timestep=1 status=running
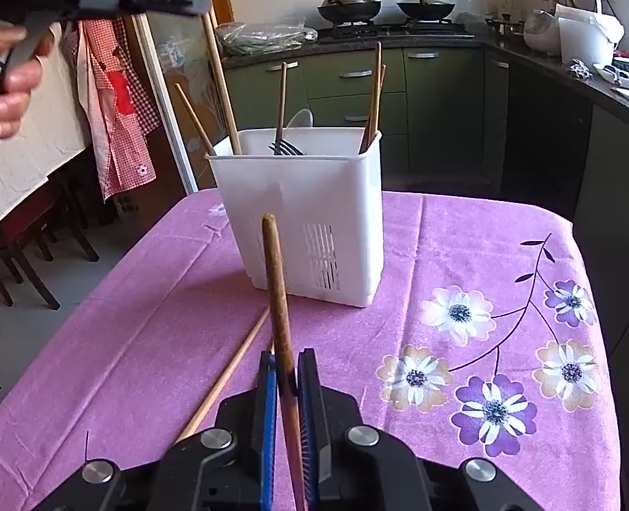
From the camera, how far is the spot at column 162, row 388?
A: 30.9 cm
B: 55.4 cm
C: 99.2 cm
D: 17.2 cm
A: 30.9 cm
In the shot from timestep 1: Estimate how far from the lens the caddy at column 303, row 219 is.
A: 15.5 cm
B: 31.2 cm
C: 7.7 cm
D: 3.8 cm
B: 31.2 cm
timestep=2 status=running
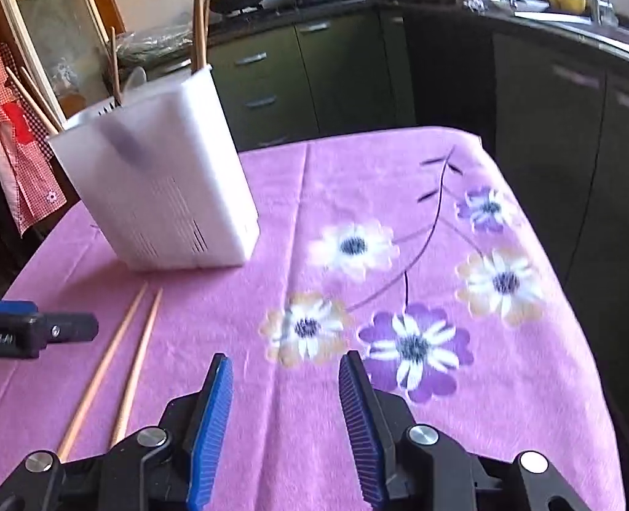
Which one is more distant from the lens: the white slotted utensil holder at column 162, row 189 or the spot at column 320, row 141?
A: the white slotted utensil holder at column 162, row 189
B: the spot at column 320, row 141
B: the spot at column 320, row 141
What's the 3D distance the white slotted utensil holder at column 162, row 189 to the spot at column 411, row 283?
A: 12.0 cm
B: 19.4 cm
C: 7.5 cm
B: 19.4 cm
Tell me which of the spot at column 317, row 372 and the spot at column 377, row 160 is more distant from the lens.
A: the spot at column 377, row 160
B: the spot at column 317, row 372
A: the spot at column 377, row 160
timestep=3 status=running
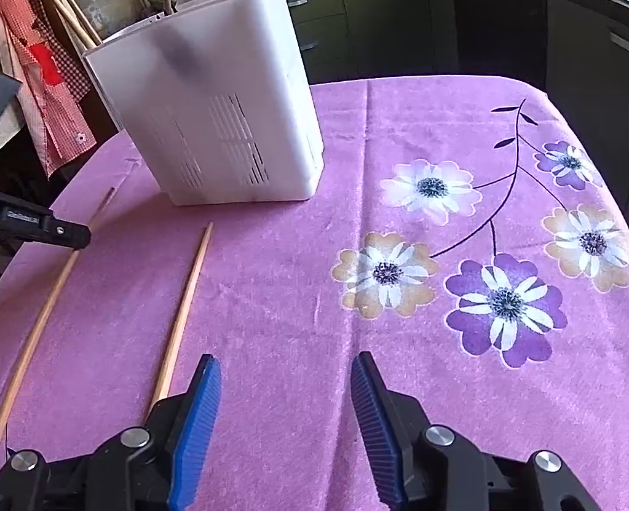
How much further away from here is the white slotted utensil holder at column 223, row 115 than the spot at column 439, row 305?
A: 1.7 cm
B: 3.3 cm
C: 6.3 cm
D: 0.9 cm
B: 3.3 cm
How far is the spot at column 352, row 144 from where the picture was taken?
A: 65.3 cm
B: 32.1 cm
B: 32.1 cm
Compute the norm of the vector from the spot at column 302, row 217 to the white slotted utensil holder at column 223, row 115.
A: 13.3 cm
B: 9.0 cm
B: 9.0 cm
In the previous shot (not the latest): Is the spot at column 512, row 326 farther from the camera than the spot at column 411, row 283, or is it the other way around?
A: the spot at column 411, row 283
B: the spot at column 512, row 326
A: the spot at column 411, row 283
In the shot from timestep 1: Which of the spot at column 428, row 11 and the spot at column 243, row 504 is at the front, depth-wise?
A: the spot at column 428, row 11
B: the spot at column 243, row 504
B: the spot at column 243, row 504
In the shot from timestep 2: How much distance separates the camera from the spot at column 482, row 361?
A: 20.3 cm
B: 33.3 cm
A: 20.3 cm
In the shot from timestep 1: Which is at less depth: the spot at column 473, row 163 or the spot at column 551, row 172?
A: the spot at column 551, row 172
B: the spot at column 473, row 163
A: the spot at column 551, row 172
